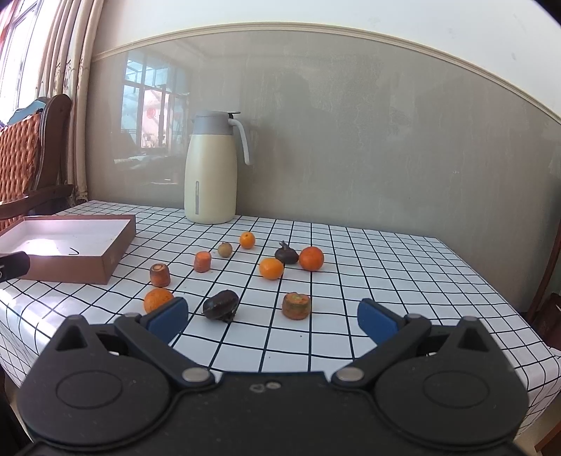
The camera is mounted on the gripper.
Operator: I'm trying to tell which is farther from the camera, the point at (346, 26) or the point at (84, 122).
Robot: the point at (84, 122)
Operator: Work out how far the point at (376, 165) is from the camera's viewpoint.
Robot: 65.6 centimetres
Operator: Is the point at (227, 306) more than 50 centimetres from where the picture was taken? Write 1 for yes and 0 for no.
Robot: 0
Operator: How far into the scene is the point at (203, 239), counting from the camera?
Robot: 53.6 centimetres
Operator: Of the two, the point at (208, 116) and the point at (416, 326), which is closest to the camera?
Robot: the point at (416, 326)
